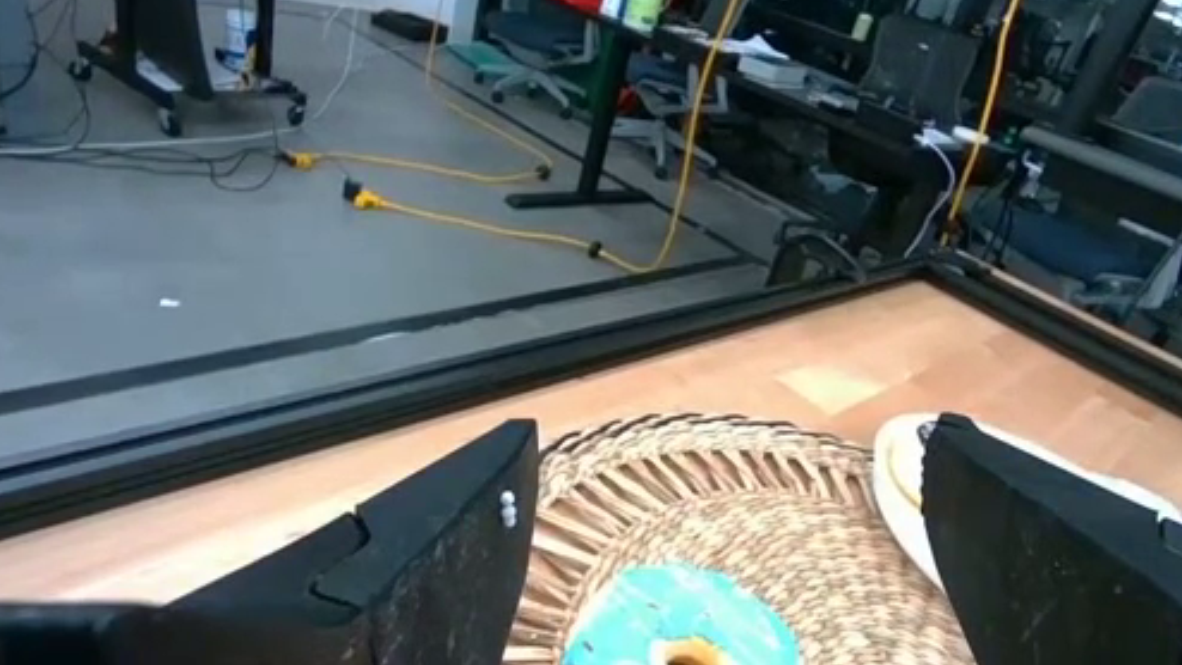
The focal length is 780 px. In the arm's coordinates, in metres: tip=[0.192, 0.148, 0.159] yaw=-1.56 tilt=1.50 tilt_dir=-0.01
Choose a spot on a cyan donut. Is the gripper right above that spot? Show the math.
Cyan donut: at (680, 656)
Spot straight below the gripper: below the picture
Gap right in the picture ≈ 0.036 m
Gap up in the picture ≈ 0.092 m
Picture right, in the arm's axes = (cos(yaw), sin(yaw)) = (cos(-1.56), sin(-1.56)) = (0.011, -1.000)
Picture up, in the arm's axes = (-sin(yaw), cos(yaw)) = (1.000, 0.011)
Move = gap right × picture right + gap up × picture up = 0.036 × (0.011, -1.000) + 0.092 × (1.000, 0.011) = (0.092, -0.035) m
New position = tip + move = (0.192, 0.148) + (0.092, -0.035) = (0.284, 0.113) m
Distance to move = √(0.092² + (-0.035)²) = 0.098 m
Lined up (within 0.02 m)? 0.098 ≥ 0.02, so no
